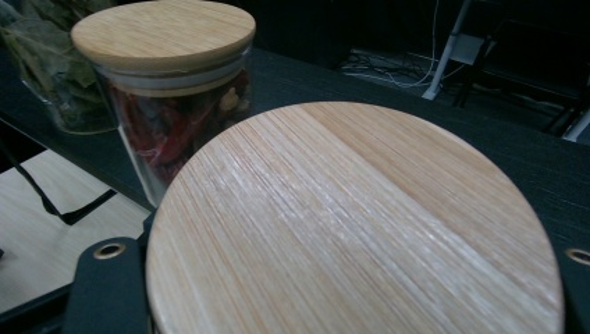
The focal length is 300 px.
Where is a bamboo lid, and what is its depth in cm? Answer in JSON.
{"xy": [355, 223], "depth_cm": 6.7}
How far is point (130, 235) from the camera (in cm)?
39.4
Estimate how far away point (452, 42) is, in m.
1.676
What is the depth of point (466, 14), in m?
1.608
